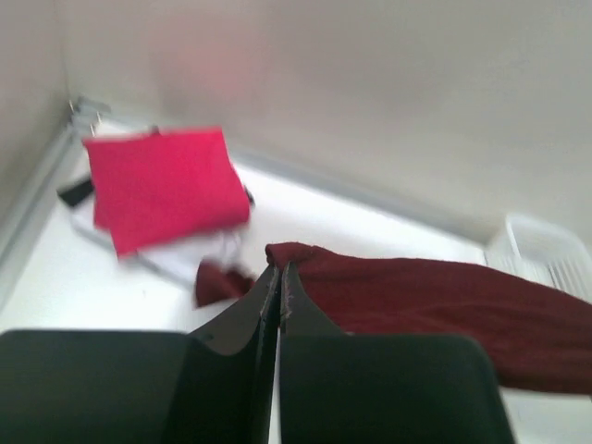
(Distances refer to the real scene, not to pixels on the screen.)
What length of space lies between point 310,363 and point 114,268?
552mm

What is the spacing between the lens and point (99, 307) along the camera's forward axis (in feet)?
1.59

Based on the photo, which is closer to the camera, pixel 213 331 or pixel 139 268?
pixel 213 331

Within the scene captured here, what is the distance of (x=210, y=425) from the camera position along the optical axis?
44 mm

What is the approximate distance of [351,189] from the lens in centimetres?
76.9

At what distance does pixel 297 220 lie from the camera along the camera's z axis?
687 millimetres

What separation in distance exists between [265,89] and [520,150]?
0.46 meters

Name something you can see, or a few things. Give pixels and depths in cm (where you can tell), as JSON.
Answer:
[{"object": "folded pink-red t-shirt", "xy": [165, 185], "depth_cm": 50.4}, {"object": "white mesh basket", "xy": [546, 249]}, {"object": "white t-shirt", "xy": [199, 257], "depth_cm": 52.9}, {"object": "maroon t-shirt", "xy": [435, 305]}]

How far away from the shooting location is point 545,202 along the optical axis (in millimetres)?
767

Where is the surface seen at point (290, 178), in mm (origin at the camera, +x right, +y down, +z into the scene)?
(-10, -95, 729)

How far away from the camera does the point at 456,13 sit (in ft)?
1.46

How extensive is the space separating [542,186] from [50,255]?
0.87 metres

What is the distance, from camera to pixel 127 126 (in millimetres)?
634

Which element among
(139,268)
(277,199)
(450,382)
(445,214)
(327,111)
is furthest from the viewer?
(445,214)

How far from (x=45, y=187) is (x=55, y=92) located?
0.490 ft

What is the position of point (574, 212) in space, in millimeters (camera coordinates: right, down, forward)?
(615, -29, 792)

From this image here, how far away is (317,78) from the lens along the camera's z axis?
0.55m

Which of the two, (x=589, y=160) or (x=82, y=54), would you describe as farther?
(x=589, y=160)
